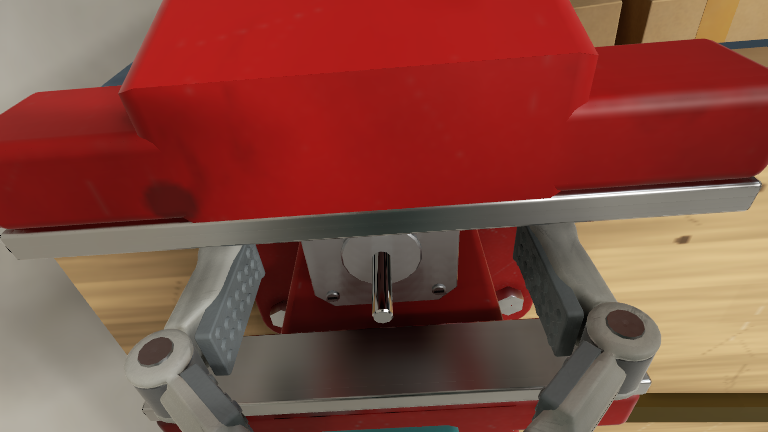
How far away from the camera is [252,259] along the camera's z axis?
4.55 inches

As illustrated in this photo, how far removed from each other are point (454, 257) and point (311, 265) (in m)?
0.040

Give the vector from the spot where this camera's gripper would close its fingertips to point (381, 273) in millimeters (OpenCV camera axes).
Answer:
(-1, 7, -12)

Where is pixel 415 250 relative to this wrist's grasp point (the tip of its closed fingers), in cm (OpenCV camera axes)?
(0.8, 0.2, -0.5)

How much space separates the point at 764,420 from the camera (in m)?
0.368

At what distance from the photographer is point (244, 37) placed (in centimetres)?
7.1

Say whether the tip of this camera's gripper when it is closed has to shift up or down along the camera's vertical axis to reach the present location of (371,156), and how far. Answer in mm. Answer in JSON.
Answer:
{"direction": "up", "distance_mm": 17}

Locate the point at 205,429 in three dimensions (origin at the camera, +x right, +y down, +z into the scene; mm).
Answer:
(-31, 36, 74)

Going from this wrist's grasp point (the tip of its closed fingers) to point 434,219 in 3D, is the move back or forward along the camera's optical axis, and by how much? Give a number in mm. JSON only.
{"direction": "back", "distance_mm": 38}

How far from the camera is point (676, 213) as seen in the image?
82 mm

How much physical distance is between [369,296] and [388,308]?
2.9 centimetres

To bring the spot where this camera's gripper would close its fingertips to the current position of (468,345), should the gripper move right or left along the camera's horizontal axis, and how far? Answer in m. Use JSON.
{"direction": "right", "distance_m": 0.025}

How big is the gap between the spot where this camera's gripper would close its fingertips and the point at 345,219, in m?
0.040

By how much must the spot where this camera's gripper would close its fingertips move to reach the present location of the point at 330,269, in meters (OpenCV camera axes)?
(-0.015, 0.008, 0.002)

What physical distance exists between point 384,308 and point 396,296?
0.098 feet

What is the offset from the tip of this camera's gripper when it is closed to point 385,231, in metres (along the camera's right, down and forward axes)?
(0.000, -0.004, -0.037)

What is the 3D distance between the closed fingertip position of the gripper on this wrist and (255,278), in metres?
0.037

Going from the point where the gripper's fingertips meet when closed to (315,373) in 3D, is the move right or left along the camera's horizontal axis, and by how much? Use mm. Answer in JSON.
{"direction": "left", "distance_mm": 21}

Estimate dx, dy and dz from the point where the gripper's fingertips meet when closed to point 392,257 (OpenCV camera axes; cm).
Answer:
(0.2, 0.4, -0.4)

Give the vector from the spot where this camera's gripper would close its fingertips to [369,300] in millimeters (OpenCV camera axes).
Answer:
(-5, 18, 10)
